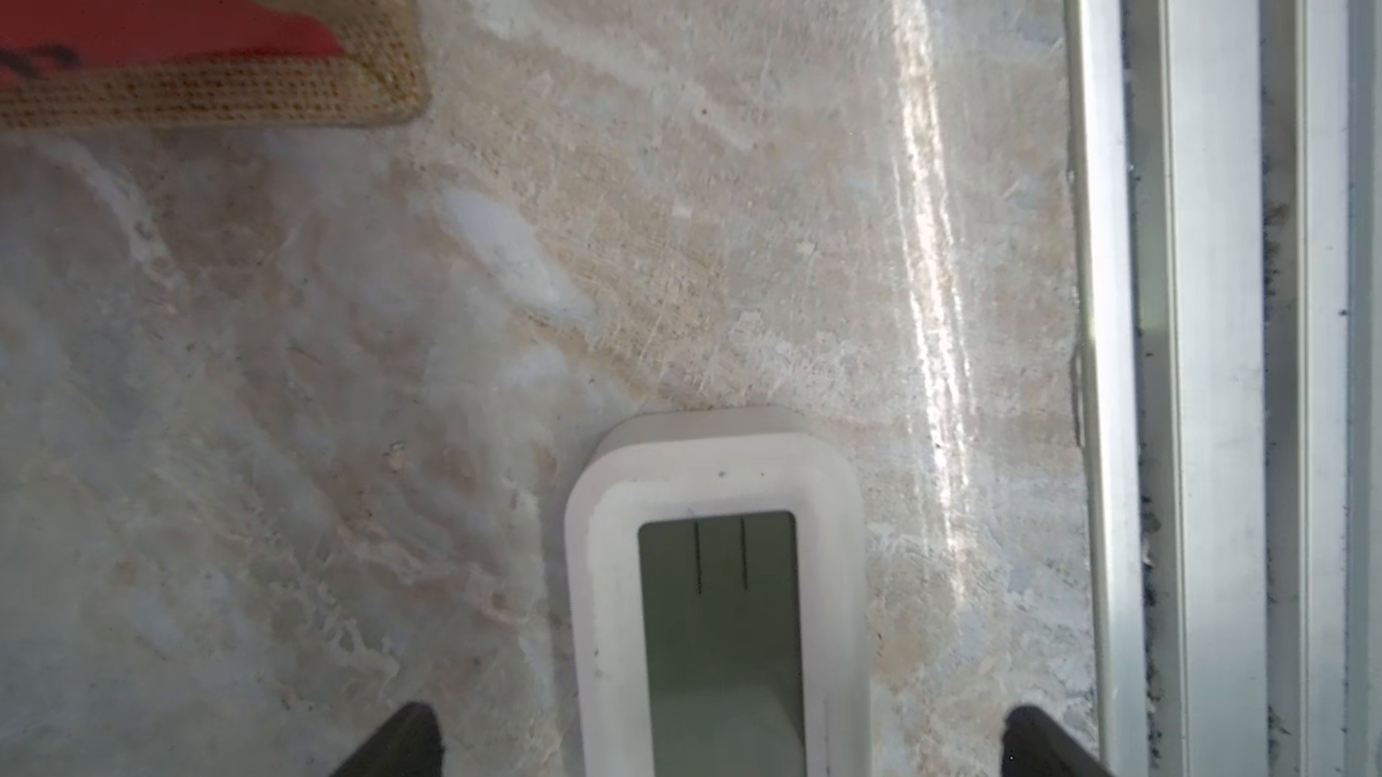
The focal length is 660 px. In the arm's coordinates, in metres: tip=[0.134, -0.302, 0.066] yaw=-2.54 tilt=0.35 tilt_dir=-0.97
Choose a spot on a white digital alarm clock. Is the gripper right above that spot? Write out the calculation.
White digital alarm clock: at (716, 665)
Spot straight below the gripper: (737, 643)
Gap right in the image ≈ -0.004 m
Gap up in the image ≈ -0.004 m
Image right, in the arm's axes = (cos(yaw), sin(yaw)) = (cos(-2.54), sin(-2.54)) = (-0.824, -0.566)
Image up, in the arm's axes = (-sin(yaw), cos(yaw)) = (0.566, -0.824)
Move = gap right × image right + gap up × image up = -0.004 × (-0.824, -0.566) + (-0.004) × (0.566, -0.824) = (0.001, 0.006) m
New position = tip + move = (0.134, -0.302) + (0.001, 0.006) = (0.135, -0.296) m
Distance to move = √(0.001² + 0.006²) = 0.006 m
Lined up (within 0.02 m)? 0.006 < 0.02, so yes
